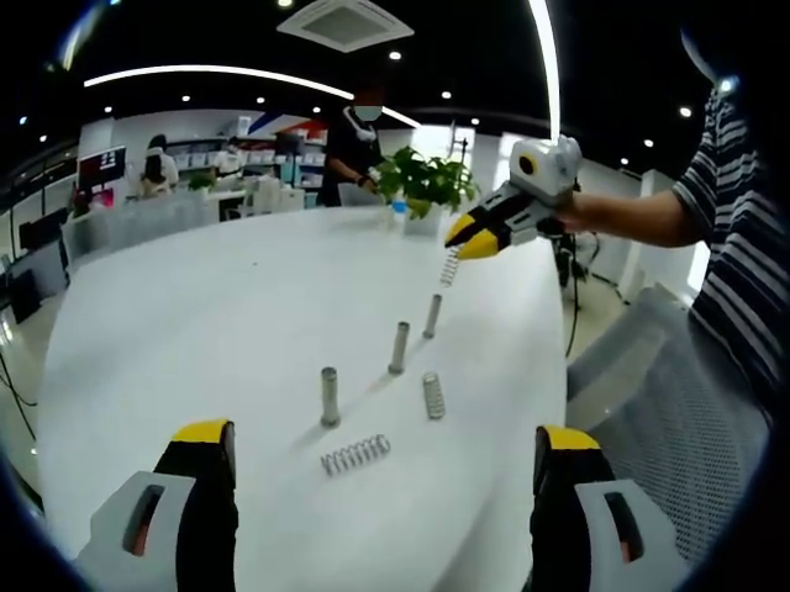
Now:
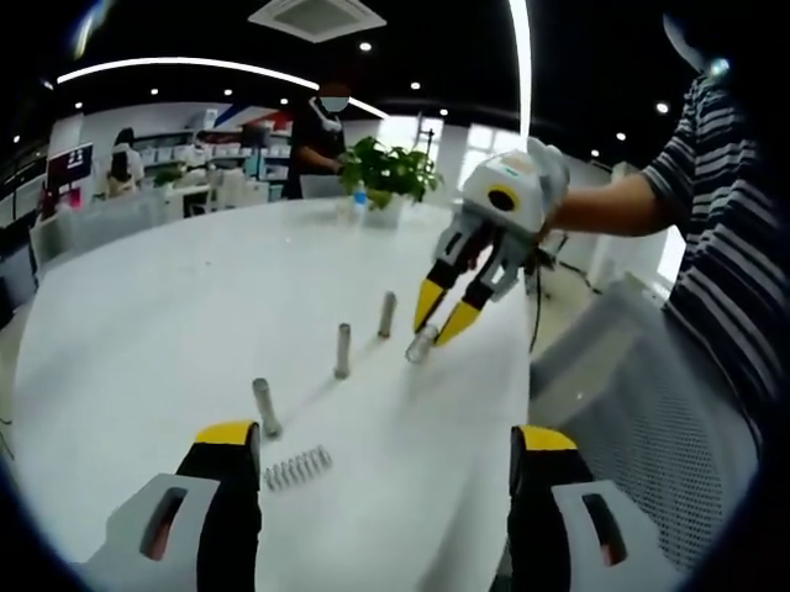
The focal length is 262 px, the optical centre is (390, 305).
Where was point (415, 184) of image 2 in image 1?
[452, 194]
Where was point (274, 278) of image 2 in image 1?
[322, 280]
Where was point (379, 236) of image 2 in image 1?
[420, 244]
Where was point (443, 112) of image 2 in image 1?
[475, 122]
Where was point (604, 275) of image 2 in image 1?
[634, 287]
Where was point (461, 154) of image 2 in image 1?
[493, 164]
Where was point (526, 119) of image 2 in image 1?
[556, 124]
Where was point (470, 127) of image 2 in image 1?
[502, 136]
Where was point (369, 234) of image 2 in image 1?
[410, 242]
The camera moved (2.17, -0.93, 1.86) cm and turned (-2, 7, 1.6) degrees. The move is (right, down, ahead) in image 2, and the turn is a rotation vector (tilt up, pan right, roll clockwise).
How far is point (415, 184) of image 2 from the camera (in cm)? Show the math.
In image 1: (452, 194)
Lens distortion: too large to triangulate
Depth ≈ 85.1 cm
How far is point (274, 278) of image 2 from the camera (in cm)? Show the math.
In image 1: (322, 280)
Lens distortion: too large to triangulate
Depth ≈ 42.2 cm
